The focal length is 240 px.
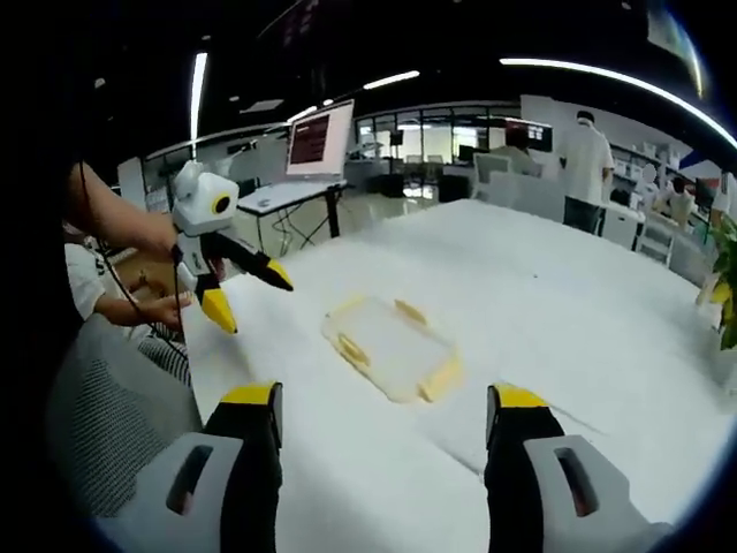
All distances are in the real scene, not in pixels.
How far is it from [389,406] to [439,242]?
0.468 m

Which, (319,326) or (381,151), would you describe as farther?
(381,151)

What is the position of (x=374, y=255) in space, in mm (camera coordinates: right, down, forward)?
(-5, -58, 560)

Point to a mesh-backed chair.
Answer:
(109, 426)

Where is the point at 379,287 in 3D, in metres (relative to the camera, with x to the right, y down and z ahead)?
(0.004, 0.013, 0.436)

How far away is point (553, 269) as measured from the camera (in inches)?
18.15

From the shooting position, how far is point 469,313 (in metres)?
0.353

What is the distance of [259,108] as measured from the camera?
3957 mm

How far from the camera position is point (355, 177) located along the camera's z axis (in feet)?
15.294

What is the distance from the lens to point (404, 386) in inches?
9.83

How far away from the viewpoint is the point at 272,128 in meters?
4.336

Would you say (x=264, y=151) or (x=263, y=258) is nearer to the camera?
(x=263, y=258)

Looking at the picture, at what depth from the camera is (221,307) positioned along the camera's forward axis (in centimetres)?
20.6

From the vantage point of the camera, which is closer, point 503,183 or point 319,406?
point 319,406

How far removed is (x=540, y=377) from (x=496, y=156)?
7.762 feet

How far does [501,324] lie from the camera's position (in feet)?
1.064

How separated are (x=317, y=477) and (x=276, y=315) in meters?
0.271

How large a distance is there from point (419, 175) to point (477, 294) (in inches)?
191.91
